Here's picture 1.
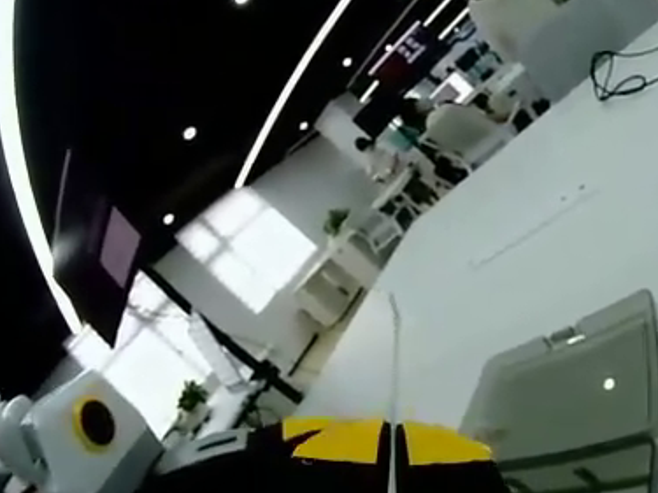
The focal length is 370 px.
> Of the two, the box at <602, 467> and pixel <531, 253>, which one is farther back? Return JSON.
{"value": "pixel <531, 253>"}
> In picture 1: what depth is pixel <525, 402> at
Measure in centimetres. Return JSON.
{"value_cm": 22.9}
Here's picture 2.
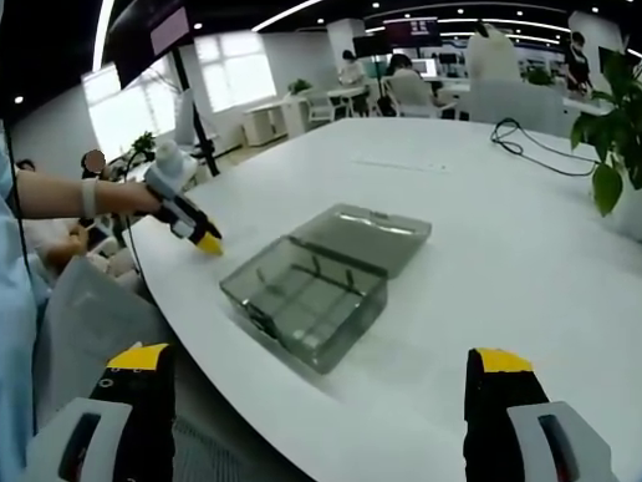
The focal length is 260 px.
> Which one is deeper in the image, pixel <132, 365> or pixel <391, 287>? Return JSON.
{"value": "pixel <391, 287>"}
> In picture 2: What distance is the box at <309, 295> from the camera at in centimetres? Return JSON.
{"value_cm": 32.0}
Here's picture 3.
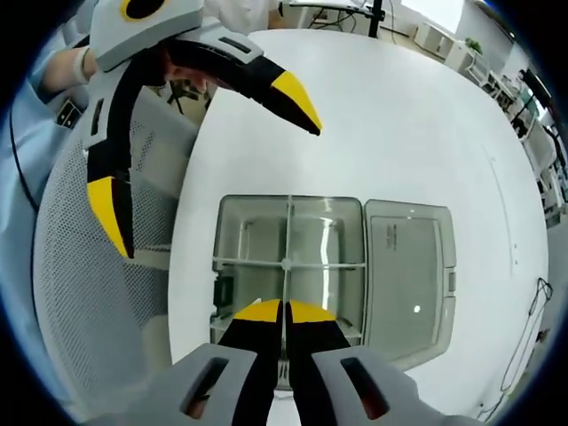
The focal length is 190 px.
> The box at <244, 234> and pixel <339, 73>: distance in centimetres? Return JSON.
{"value_cm": 33.5}
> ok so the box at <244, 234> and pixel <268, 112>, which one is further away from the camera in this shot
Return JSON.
{"value": "pixel <268, 112>"}
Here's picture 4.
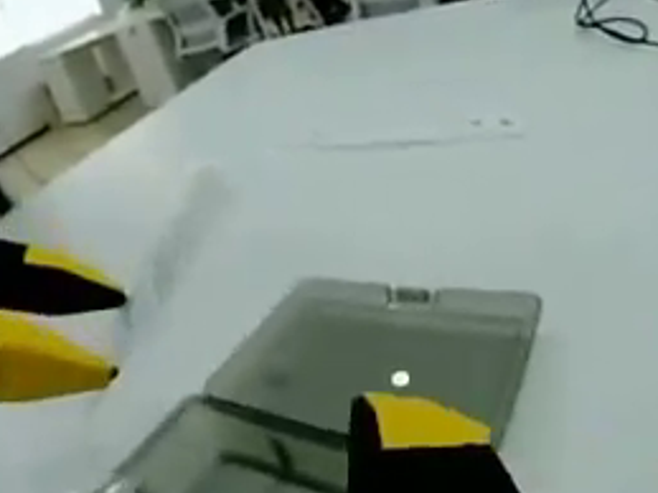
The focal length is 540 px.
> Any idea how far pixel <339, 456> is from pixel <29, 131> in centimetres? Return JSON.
{"value_cm": 514.5}
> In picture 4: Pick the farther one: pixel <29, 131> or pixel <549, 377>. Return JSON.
{"value": "pixel <29, 131>"}
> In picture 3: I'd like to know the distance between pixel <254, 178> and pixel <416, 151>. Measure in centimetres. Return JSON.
{"value_cm": 22.9}
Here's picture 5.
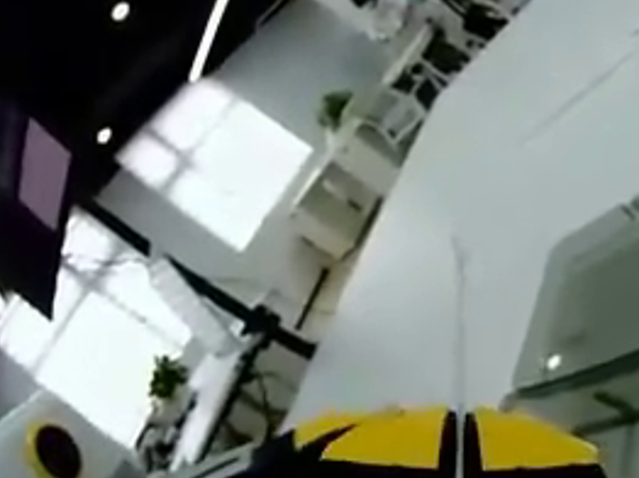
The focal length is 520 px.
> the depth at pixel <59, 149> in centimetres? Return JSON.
{"value_cm": 80.4}
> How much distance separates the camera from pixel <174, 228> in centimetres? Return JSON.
{"value_cm": 512.4}
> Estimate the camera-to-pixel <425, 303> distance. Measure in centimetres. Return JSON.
{"value_cm": 57.5}
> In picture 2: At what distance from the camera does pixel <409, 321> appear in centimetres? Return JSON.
{"value_cm": 25.7}
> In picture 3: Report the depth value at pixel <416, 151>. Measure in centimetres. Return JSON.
{"value_cm": 20.8}
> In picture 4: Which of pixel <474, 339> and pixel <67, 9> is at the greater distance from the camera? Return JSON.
{"value": "pixel <67, 9>"}
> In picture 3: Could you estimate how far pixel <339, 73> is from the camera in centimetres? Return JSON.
{"value_cm": 26.7}
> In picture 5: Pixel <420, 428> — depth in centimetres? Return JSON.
{"value_cm": 10.0}
